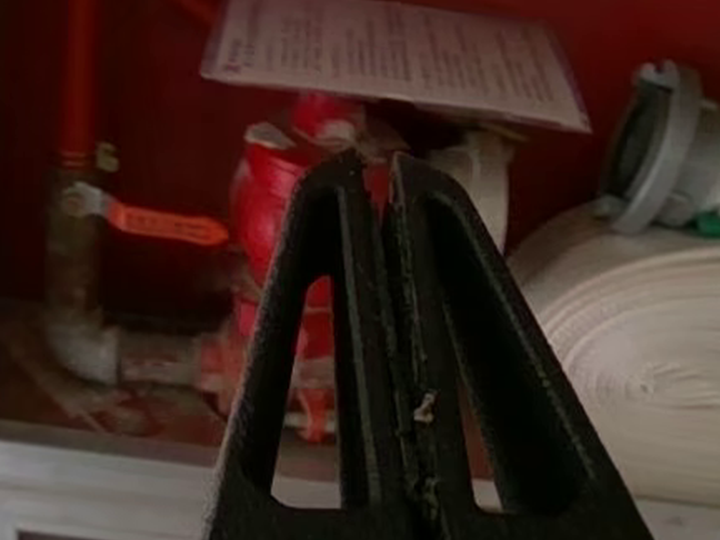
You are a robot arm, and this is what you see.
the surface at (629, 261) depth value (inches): 25.1
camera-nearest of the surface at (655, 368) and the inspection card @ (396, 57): inspection card @ (396, 57)
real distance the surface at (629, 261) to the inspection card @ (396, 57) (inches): 7.4
